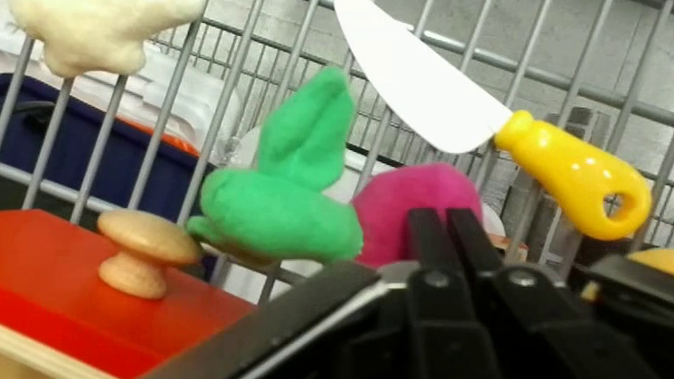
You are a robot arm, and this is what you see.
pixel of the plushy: (x=390, y=209)
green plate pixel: no green plate visible
